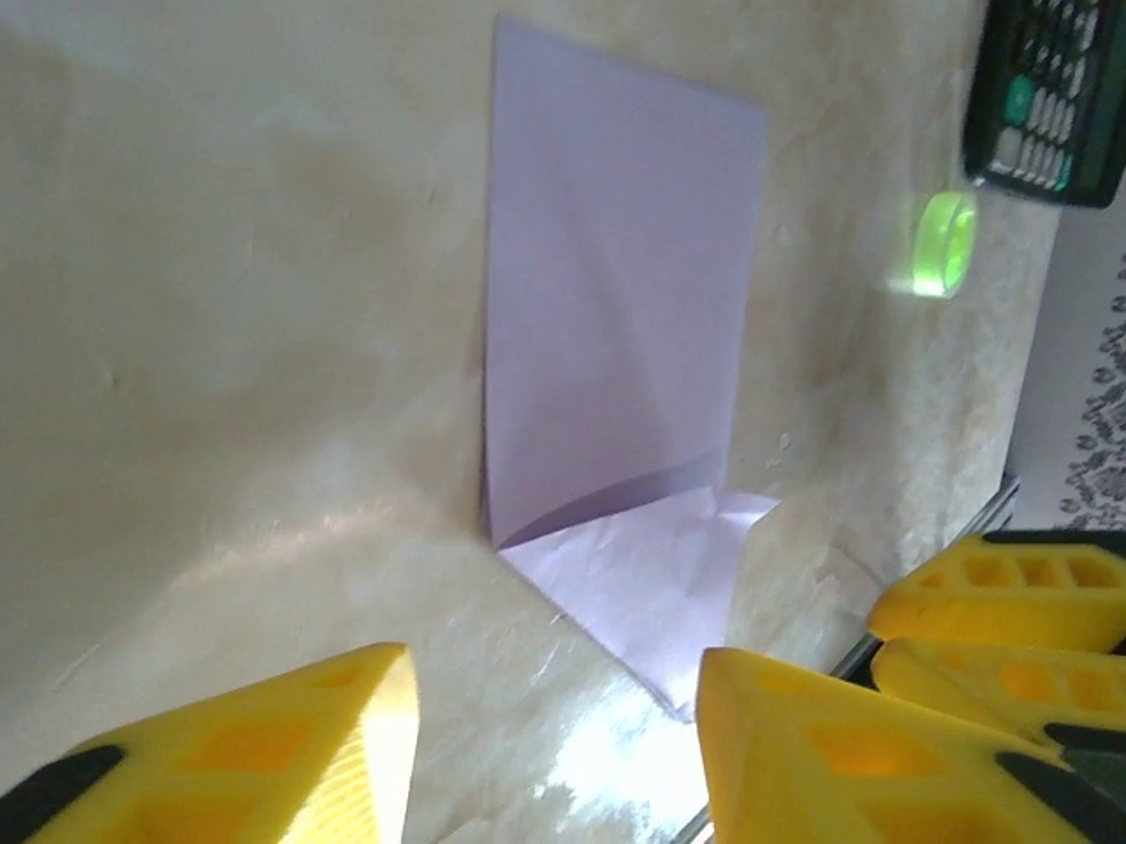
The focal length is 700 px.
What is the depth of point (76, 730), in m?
0.098
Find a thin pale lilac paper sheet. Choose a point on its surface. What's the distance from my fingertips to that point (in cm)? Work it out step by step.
Where the fingertips would meet: at (557, 680), depth ≈ 9.4 cm
Thin pale lilac paper sheet: at (623, 203), depth ≈ 15.6 cm
Ahead = object depth − fingertip depth = 15.6 − 9.4 = 6.2 cm
Right of the fingertips ≈ 1.6 cm
Down from the fingertips ≈ -8.5 cm
Total distance = √(ahead² + right² + down²) = √(6.2² + 1.6² + (-8.5)²) = 10.6 cm
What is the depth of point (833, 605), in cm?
32.9
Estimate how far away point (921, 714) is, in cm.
7.1
